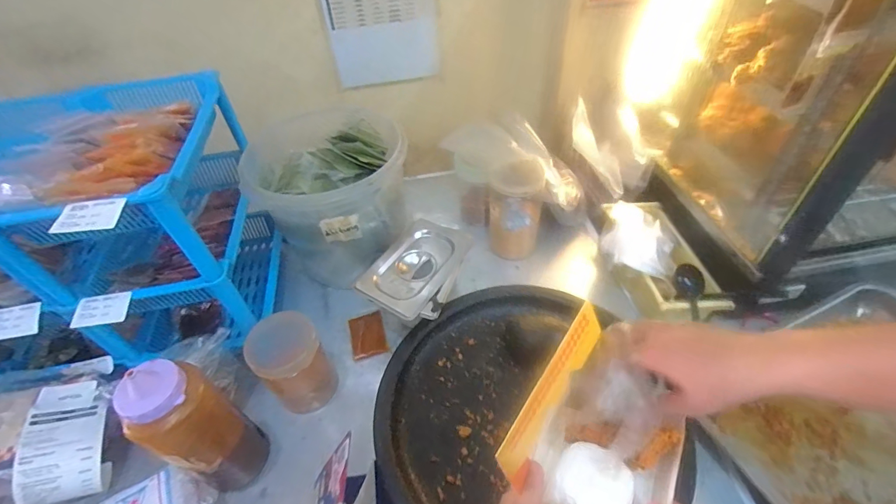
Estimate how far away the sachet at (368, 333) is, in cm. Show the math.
Edges: (361, 315), (371, 357)
True size ≈ 7.0 cm
Size in the image = √((371 - 361)² + (357 - 315)²) = 43 px
Focal length ≈ 420 px
Depth = focal length · true size / size in the image = 420 · 7.0 / 43 = 68.4 cm
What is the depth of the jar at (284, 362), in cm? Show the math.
Edges: (265, 317), (313, 412)
True size ≈ 14.5 cm
Size in the image = √((313 - 265)² + (412 - 317)²) = 106 px
Depth = focal length · true size / size in the image = 420 · 14.5 / 106 = 57.5 cm
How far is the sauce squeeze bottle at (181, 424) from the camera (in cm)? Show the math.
Edges: (119, 381), (265, 464)
True size ≈ 19.1 cm
Size in the image = √((265 - 119)² + (464 - 381)²) = 168 px
Depth = focal length · true size / size in the image = 420 · 19.1 / 168 = 47.8 cm
